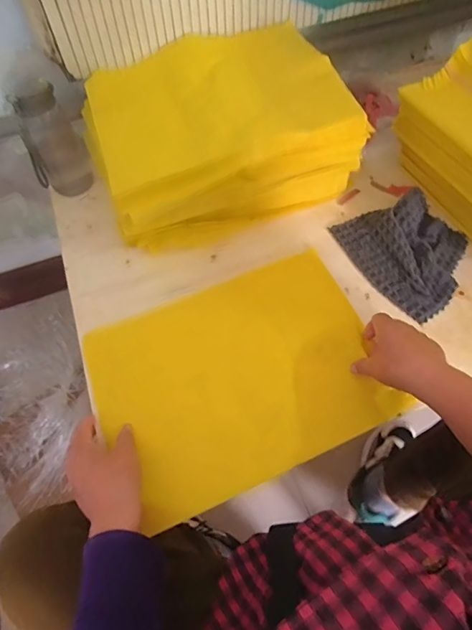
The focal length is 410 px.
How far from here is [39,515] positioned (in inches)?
18.28

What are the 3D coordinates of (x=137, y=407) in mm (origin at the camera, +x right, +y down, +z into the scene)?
(-121, 113, 501)

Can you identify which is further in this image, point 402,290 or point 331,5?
point 331,5

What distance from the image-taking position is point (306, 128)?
0.555 m

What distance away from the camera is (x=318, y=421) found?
0.498m

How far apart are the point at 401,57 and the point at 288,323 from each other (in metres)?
0.805

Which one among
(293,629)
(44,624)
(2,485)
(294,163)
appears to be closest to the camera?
(293,629)

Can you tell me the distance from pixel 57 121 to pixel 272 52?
35.2cm

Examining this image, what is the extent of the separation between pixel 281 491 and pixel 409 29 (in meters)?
1.020

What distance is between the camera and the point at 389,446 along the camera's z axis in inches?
31.23

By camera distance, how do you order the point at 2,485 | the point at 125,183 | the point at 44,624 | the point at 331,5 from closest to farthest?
the point at 44,624
the point at 125,183
the point at 331,5
the point at 2,485

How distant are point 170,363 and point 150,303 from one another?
0.120 metres

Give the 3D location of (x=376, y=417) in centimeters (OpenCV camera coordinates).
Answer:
(16.8, 12.2, 49.0)

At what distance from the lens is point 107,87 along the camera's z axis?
0.606m

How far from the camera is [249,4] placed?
663 millimetres

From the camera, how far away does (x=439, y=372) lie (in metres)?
0.402

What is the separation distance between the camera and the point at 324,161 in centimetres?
60.0

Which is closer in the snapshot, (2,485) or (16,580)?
(16,580)

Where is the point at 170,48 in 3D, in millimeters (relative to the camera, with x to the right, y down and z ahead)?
(-104, -421, 647)

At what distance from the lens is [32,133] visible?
2.003 ft

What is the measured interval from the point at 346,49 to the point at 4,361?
1060 millimetres

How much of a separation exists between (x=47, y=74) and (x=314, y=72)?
45.2 centimetres

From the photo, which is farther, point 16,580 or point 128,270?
point 128,270
